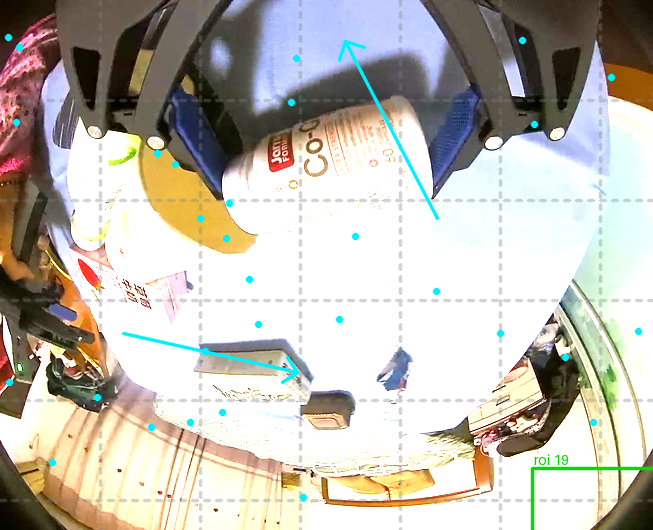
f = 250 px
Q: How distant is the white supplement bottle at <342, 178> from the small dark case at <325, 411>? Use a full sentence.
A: The distance from the small dark case at <325, 411> to the white supplement bottle at <342, 178> is 11.2 in.
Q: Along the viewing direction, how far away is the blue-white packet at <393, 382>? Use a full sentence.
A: By my estimate, the blue-white packet at <393, 382> is 8.2 in from the camera.
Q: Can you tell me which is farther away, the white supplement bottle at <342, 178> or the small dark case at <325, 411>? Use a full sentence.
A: Between the white supplement bottle at <342, 178> and the small dark case at <325, 411>, the object deeper in the scene is the small dark case.
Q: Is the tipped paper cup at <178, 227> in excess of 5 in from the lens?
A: no
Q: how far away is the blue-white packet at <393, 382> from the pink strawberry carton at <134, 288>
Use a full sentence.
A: Measured in 3D, the distance from the pink strawberry carton at <134, 288> to the blue-white packet at <393, 382> is 9.2 in.
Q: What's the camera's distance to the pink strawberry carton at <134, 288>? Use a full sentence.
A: The depth of the pink strawberry carton at <134, 288> is 5.8 in.
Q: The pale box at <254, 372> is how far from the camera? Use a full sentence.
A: The estimated depth of the pale box at <254, 372> from the camera is 8.6 in.
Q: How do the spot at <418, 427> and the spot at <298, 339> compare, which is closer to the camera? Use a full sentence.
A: When the spot at <418, 427> and the spot at <298, 339> are compared by distance to the camera, the closer is the spot at <298, 339>.
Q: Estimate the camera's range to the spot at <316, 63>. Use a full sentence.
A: The camera sees the spot at <316, 63> at a depth of 3.7 in.
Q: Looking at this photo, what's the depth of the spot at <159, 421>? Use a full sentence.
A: From where the picture was taken, the spot at <159, 421> is about 73.4 in away.
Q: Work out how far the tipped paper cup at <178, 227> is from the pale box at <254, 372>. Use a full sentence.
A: Taking depth into account, the tipped paper cup at <178, 227> and the pale box at <254, 372> are 7.0 in apart.
